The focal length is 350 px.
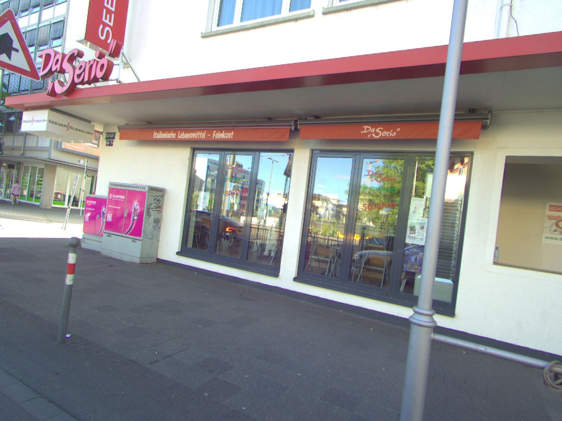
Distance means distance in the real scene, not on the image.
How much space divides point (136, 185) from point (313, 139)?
5.01m

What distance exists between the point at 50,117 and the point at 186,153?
3657 millimetres

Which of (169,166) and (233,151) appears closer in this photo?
(233,151)

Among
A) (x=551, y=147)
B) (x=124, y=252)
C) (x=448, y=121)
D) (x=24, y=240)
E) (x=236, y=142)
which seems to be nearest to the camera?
(x=448, y=121)

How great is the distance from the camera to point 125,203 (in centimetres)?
810

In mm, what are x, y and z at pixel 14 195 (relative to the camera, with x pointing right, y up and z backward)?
(-18612, 987, -24117)

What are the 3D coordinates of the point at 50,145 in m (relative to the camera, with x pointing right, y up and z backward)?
(-16.34, 4.43, -24.49)

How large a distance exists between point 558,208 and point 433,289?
2998 mm

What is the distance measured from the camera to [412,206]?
5.65m

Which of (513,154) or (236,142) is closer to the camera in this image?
(513,154)

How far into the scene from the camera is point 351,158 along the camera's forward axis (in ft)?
20.2

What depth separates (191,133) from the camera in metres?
7.39

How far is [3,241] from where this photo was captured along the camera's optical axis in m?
8.46

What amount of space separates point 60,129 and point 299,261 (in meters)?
6.95

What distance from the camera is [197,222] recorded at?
897 cm

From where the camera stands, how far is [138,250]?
25.4ft

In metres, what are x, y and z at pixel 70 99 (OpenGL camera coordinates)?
(-4.53, 2.31, -7.50)

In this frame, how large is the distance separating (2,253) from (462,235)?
29.2 feet

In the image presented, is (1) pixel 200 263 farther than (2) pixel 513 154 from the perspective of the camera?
Yes

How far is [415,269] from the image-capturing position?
5.53 metres

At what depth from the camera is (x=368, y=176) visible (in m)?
6.00

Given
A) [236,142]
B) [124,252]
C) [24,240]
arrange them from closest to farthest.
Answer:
[236,142]
[124,252]
[24,240]

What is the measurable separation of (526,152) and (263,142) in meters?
4.30
